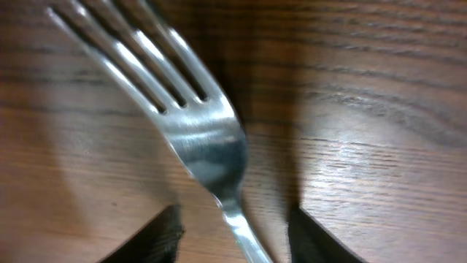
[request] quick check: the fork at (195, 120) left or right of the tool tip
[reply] Left, I think.
